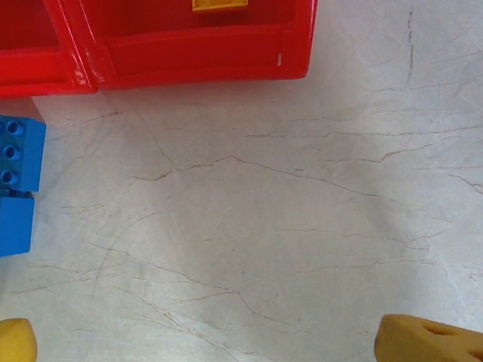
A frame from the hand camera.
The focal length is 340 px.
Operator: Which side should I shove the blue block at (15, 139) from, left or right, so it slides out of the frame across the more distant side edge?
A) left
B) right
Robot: A
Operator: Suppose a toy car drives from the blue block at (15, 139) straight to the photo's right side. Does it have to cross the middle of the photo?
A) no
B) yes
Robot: B
